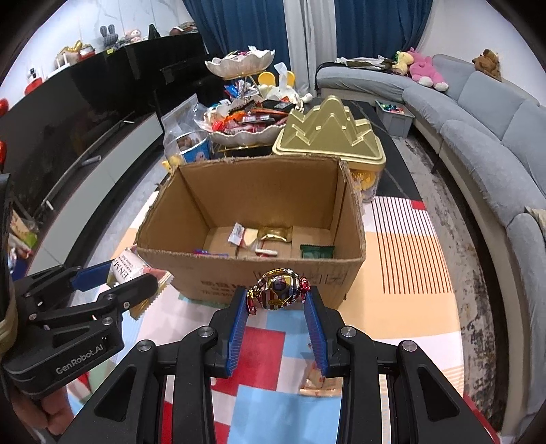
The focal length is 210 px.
Out of the foil-wrapped round candy @ x=279, y=289 and the gold mountain-lidded tin @ x=327, y=133, closest to the camera is the foil-wrapped round candy.
The camera sees the spot at pixel x=227, y=146 at a depth of 17.8in.
The spot at pixel x=361, y=167 sits 13.0in from the camera.
The camera's distance to the spot at pixel x=227, y=246 comes out to 13.8in.
Relative to the camera, the spot at pixel x=399, y=282 sits at a depth of 11.4in.
Ranking the spot at pixel x=375, y=67 and the spot at pixel x=284, y=385 by depth, the farther comes out as the spot at pixel x=375, y=67.
The camera depth at the spot at pixel x=416, y=148 is 48.6in.
distance from the spot at pixel x=399, y=282 to the gold mountain-lidded tin @ x=327, y=133 is roughly 10.7in
